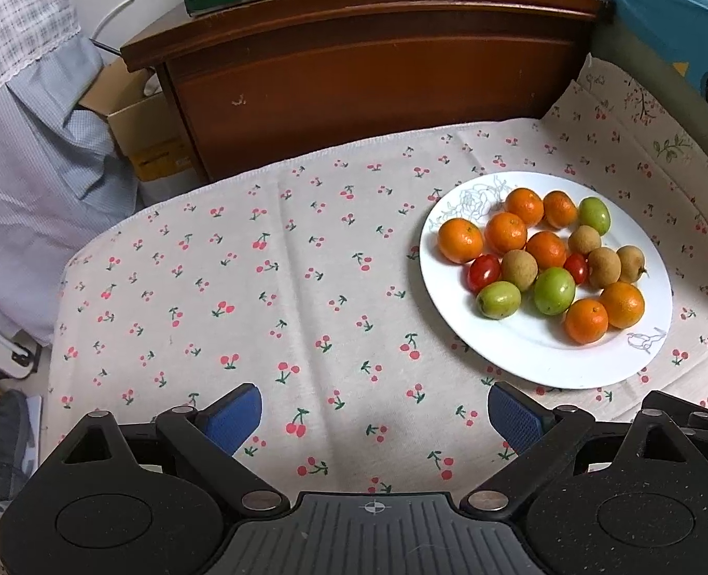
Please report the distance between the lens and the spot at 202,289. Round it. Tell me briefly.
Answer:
Close to 0.29m.
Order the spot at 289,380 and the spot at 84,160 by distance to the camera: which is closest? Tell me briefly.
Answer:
Going with the spot at 289,380.
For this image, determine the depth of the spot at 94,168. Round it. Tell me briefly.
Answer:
I'd say 0.46m.
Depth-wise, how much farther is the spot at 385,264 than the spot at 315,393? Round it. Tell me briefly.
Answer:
About 0.05m further away.
